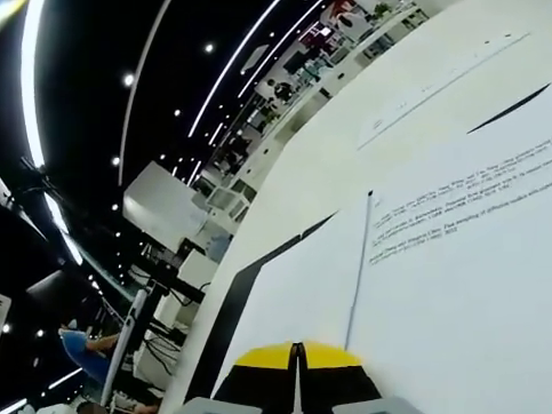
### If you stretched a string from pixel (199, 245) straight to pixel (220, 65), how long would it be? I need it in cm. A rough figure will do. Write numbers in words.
Three hundred sixty-one centimetres

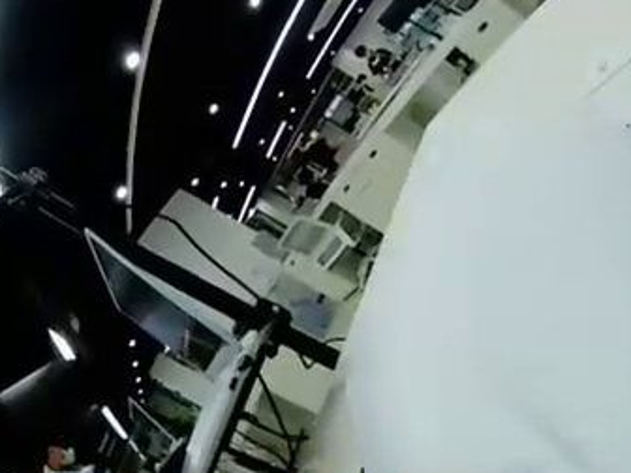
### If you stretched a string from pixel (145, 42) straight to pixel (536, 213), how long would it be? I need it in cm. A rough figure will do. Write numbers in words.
Three hundred fourteen centimetres

